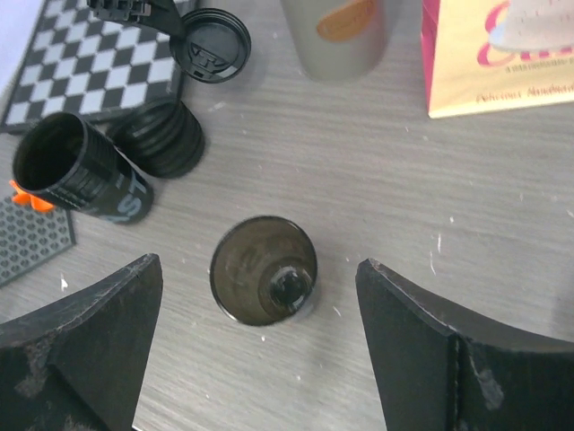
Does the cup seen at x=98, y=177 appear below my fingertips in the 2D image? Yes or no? no
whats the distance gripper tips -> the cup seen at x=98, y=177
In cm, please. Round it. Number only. 28
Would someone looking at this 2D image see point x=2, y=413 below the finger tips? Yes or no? yes
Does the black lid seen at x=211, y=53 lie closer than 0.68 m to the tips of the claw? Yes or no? yes
